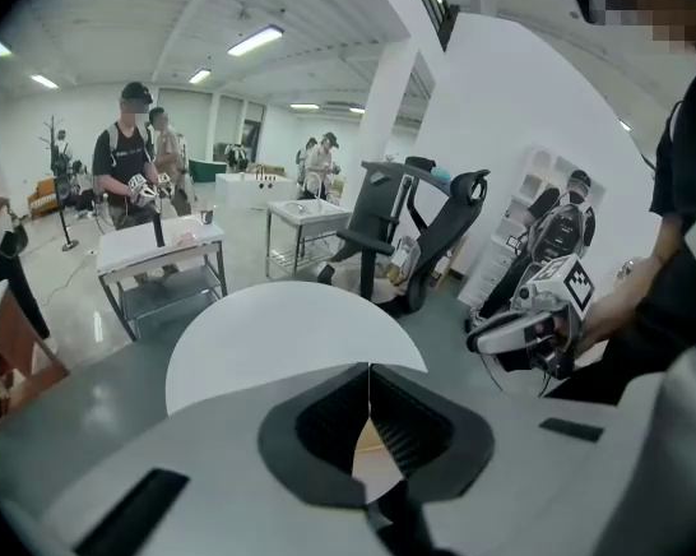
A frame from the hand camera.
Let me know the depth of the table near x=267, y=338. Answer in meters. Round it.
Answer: 0.38
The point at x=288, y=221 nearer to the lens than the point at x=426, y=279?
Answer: No.
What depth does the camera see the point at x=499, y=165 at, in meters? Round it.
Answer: 1.62
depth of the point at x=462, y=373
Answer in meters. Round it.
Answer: 1.20
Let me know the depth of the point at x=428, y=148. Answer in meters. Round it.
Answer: 2.08
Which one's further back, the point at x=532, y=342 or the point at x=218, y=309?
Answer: point at x=218, y=309
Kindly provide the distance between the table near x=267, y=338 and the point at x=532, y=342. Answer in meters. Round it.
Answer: 0.45
